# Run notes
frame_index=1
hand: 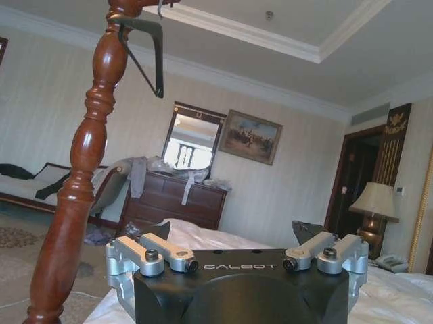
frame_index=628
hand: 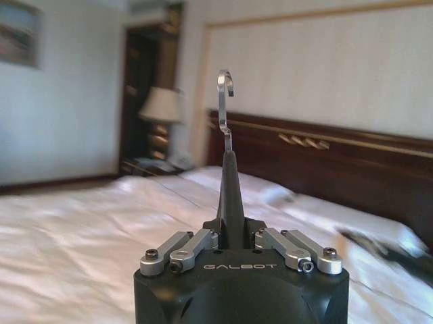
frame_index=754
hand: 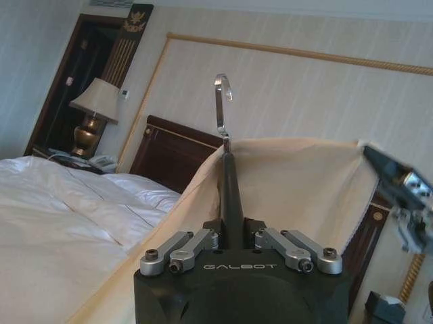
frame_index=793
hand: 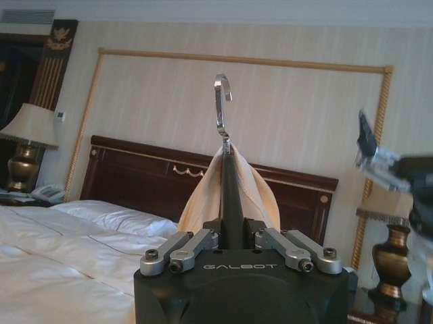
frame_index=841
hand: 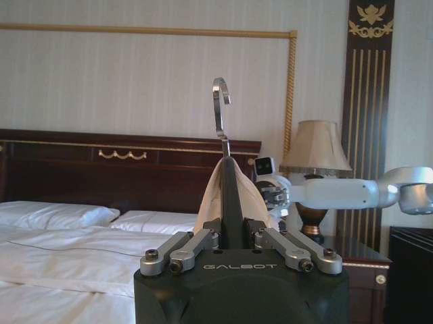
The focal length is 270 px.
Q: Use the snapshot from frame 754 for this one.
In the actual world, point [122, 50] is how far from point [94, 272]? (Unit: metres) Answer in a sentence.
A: The vector from point [122, 50] to point [94, 272] has a length of 2.60 meters.
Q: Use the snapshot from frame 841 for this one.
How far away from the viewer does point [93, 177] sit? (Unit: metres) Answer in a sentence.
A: The photo places point [93, 177] at a depth of 1.90 meters.
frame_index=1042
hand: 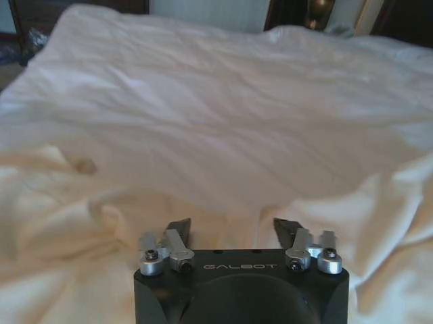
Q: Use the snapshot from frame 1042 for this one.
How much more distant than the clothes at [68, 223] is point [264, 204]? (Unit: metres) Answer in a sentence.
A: Along the optical axis, point [264, 204] lies beyond the clothes at [68, 223] by 0.13 meters.
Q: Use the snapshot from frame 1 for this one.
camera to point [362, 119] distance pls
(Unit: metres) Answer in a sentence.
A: The z-distance from the camera to point [362, 119] is 3.61 meters.
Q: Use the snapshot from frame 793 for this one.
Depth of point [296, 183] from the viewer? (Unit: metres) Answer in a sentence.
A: Point [296, 183] appears at a camera distance of 1.75 meters.
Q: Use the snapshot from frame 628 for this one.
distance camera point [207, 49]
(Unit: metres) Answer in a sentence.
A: The distance from the camera to point [207, 49] is 2.59 meters.
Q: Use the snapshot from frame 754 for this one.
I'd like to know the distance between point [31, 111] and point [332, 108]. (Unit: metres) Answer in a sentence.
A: The estimated distance from point [332, 108] to point [31, 111] is 3.29 meters.
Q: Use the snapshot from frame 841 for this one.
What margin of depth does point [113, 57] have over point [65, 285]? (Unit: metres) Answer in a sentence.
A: Point [113, 57] sits deeper in the scene than point [65, 285], by 1.14 meters.
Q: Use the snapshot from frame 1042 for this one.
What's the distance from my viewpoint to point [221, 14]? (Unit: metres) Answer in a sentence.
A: The camera is separated from point [221, 14] by 3.28 meters.
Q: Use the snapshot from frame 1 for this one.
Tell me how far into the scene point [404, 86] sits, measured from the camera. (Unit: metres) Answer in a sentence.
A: The estimated depth of point [404, 86] from the camera is 2.92 meters.
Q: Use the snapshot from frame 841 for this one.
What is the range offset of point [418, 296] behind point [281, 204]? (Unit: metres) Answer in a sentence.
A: The difference in camera distance, point [418, 296] minus point [281, 204], is 0.90 meters.
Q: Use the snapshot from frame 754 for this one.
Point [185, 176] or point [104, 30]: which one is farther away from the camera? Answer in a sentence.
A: Comparing point [104, 30] and point [185, 176], the more distant object is point [104, 30].
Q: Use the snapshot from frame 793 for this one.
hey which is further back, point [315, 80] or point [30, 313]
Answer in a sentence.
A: Of point [315, 80] and point [30, 313], the camera is farther from point [315, 80].
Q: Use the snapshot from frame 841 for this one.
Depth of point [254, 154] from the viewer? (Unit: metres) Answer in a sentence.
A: Point [254, 154] lies at roughly 1.83 meters from the camera.
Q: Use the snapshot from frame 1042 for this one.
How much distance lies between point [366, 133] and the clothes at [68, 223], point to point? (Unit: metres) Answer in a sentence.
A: The straight-line distance between point [366, 133] and the clothes at [68, 223] is 0.56 meters.
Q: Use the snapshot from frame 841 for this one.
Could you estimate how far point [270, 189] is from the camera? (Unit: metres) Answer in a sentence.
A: From where the picture was taken, point [270, 189] is about 0.60 meters away.
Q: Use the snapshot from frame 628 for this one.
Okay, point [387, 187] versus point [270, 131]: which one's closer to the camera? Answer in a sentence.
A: Comparing point [387, 187] and point [270, 131], the smaller distance from the camera belongs to point [387, 187].
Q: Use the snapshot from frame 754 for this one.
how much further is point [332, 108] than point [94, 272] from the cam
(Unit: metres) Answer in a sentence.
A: Point [332, 108] is farther from the camera than point [94, 272] by 1.09 meters.
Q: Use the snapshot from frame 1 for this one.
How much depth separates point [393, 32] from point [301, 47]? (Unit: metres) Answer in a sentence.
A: The difference in camera distance, point [301, 47] minus point [393, 32], is 0.70 meters.
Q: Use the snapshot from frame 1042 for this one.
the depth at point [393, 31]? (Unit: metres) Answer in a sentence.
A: From the lens, point [393, 31] is about 1.90 meters away.
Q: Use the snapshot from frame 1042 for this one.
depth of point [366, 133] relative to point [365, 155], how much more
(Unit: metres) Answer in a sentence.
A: The range offset of point [366, 133] beyond point [365, 155] is 0.08 meters.
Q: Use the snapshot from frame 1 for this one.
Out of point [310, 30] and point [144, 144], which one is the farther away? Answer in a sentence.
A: Of point [310, 30] and point [144, 144], the more distant from the viewpoint is point [144, 144].
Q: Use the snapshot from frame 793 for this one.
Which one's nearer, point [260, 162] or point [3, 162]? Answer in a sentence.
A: When point [260, 162] and point [3, 162] are compared by distance to the camera, the closer is point [260, 162].
